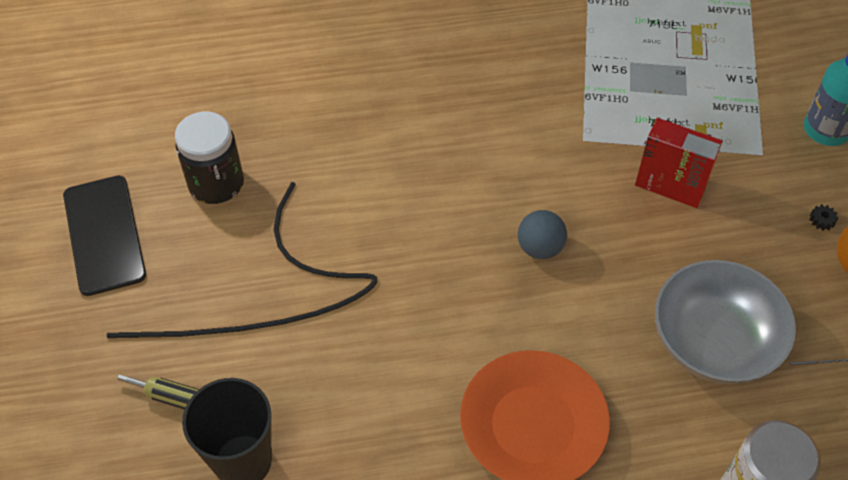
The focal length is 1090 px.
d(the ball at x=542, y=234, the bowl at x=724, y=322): 0.2 m.
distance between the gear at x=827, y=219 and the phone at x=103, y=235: 0.8 m.
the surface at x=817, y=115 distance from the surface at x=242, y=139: 0.7 m.
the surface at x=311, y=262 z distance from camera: 1.2 m.
